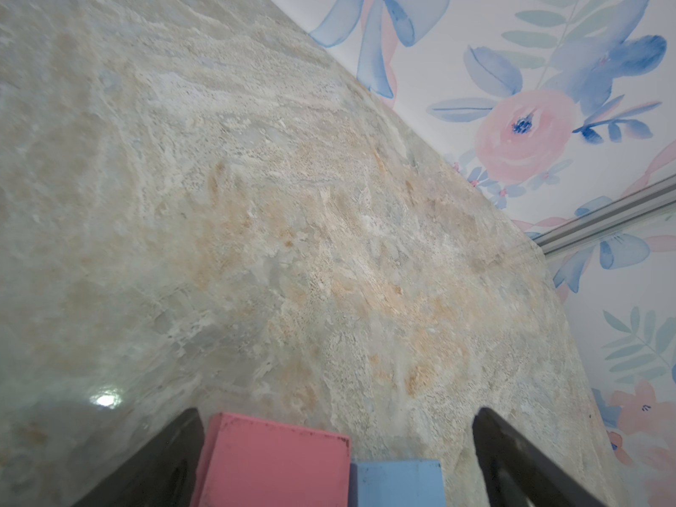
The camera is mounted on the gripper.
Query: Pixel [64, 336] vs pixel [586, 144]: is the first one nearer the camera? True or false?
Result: true
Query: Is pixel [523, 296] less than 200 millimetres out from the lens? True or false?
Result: false
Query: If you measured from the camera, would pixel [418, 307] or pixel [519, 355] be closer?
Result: pixel [418, 307]
